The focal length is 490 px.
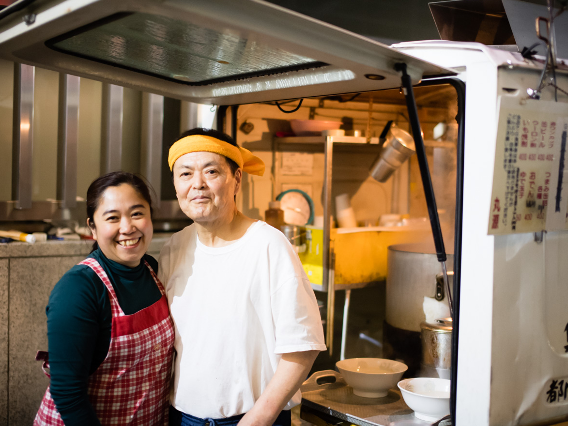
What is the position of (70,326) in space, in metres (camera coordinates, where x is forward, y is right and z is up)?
(1.51, -0.64, -0.34)

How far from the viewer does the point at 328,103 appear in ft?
12.6

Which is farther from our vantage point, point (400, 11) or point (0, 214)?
point (400, 11)

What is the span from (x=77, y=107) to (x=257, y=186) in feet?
4.12

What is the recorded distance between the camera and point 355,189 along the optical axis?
4086 millimetres

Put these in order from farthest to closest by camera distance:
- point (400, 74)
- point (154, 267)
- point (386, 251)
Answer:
1. point (386, 251)
2. point (154, 267)
3. point (400, 74)

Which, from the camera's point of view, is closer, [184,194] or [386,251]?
[184,194]

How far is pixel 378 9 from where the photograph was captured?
11.7 ft

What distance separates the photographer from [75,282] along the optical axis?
158cm

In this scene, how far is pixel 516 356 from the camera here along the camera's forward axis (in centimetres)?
153

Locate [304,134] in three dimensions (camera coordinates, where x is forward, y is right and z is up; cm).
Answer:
(342, 14, 54)

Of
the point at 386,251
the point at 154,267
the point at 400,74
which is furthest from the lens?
the point at 386,251

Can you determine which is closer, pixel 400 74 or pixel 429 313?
pixel 400 74

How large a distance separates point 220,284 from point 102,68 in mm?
904

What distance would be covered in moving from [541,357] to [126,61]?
172 cm

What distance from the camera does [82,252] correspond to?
2571 mm

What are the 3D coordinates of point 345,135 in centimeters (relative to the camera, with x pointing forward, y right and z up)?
(343, 43, 54)

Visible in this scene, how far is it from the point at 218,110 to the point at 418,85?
132cm

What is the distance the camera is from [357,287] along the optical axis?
10.7ft

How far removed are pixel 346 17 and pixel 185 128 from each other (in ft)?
4.78

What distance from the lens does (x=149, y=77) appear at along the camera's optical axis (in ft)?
6.44

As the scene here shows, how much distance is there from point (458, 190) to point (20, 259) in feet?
6.65

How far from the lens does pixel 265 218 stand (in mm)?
3311
